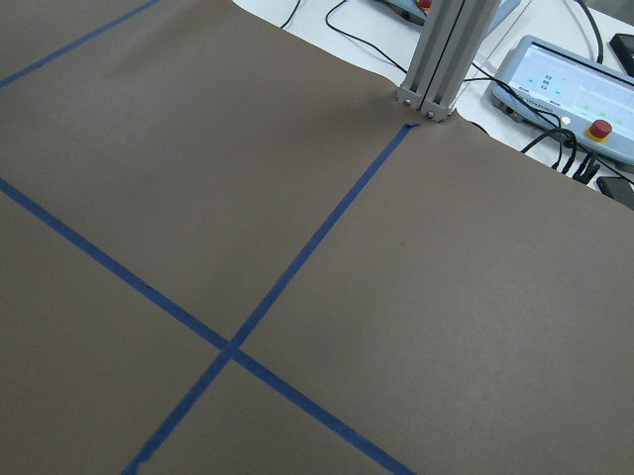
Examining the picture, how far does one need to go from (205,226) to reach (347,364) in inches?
7.40

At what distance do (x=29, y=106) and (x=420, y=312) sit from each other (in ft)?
1.54

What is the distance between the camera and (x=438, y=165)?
53.0cm

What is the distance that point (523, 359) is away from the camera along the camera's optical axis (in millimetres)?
411

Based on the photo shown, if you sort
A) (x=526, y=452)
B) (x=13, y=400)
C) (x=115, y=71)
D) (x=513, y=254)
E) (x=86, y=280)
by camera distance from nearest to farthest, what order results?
1. (x=13, y=400)
2. (x=526, y=452)
3. (x=86, y=280)
4. (x=513, y=254)
5. (x=115, y=71)

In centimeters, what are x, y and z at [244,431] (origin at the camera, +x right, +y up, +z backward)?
(-5.6, -14.9, -34.8)

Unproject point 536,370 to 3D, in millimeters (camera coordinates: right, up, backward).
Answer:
(194, -120, -407)

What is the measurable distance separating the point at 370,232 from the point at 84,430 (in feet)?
0.98

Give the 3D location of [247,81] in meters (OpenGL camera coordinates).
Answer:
(-0.088, 0.192, -0.569)

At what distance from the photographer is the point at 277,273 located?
42.6cm

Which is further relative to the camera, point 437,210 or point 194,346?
point 437,210

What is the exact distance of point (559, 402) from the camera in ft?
1.29

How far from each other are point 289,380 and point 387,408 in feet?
0.27

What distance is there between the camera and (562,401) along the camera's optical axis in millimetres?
394

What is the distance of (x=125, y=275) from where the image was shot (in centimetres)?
40.6

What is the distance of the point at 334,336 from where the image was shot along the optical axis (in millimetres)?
400

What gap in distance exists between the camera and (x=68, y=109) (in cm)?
50.6

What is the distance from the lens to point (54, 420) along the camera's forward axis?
1.101 feet

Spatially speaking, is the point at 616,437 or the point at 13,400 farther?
the point at 616,437

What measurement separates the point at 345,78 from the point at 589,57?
0.59 meters

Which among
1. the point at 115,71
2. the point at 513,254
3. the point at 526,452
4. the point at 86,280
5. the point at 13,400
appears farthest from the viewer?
the point at 115,71

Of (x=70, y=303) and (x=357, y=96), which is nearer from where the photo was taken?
(x=70, y=303)

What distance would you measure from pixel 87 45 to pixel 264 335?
0.44 metres
